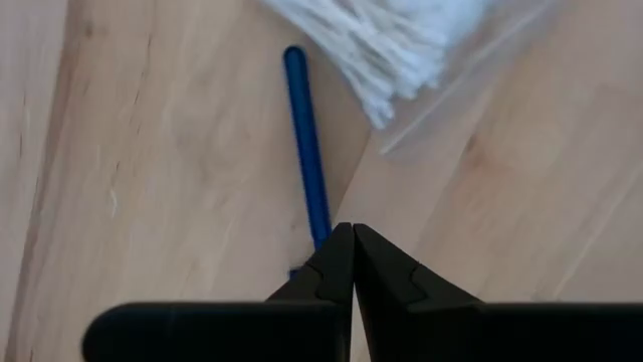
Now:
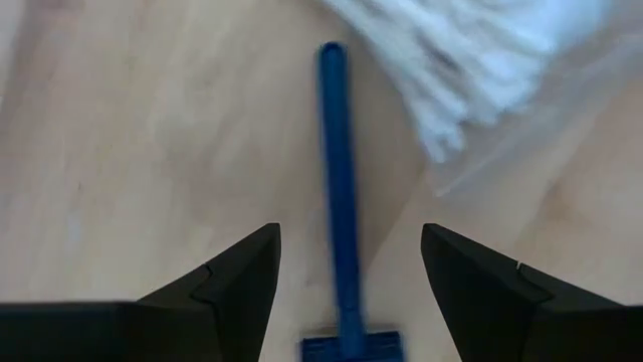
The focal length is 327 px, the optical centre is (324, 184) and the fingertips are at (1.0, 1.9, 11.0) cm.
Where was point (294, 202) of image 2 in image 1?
[277, 167]
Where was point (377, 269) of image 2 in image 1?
[343, 212]
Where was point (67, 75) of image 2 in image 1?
[100, 85]
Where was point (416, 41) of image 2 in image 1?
[352, 41]
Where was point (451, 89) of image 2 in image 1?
[381, 75]
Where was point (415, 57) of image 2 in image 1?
[352, 53]
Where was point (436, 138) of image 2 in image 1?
[375, 110]
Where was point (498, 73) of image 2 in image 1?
[411, 63]
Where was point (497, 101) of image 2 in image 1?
[414, 81]
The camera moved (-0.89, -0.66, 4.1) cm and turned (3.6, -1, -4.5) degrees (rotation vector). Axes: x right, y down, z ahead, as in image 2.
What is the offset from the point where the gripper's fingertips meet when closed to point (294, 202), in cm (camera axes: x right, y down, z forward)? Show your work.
Match in image 1: (277, 167)
Lens distortion: small
Corrected for the turn = (277, 167) rotated by (-3.6, 1, 4.5) degrees = (284, 184)
Disparity in y = 184 - 202 = -18 px
Pixels from centre = 184 - 184 = 0 px
Depth = (focal length * move down - pixels from centre * move ahead) / disparity = (327 * (-0.66) - 0 * 4.1) / (-18) = (-215.82 - 0) / (-18) = -215.82 / (-18) = 12.0 cm
Right of the camera = (x - centre x) * depth / focal length = (294 - 324) * 12.0 / 327 = -1.1 cm
Down from the camera = (y - centre y) * depth / focal length = (202 - 184) * 12.0 / 327 = 0.7 cm
Offset = (right, down, depth) - fingertips = (-1.1, 0.7, 12.0) - (1.0, 1.9, 11.0) = (-2.1, -1.2, 1.0) cm
Between the fingers? maybe
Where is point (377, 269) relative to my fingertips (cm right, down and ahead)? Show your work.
Match in image 1: (343, 212)
Lens distortion: small
Corrected for the turn = (343, 212) rotated by (-3.6, 1, 4.5) degrees = (346, 235)
Disparity in y = 235 - 269 = -34 px
Pixels from centre = 235 - 184 = 51 px
Depth = (focal length * move down - pixels from centre * move ahead) / disparity = (327 * (-0.66) - 51 * 4.1) / (-34) = (-215.82 - 209.1) / (-34) = -424.92 / (-34) = 12.5 cm
Right of the camera = (x - centre x) * depth / focal length = (377 - 324) * 12.5 / 327 = 2.0 cm
Down from the camera = (y - centre y) * depth / focal length = (269 - 184) * 12.5 / 327 = 3.2 cm
Offset = (right, down, depth) - fingertips = (2.0, 3.2, 12.5) - (1.0, 1.9, 11.0) = (1.0, 1.3, 1.5) cm
Between the fingers? no
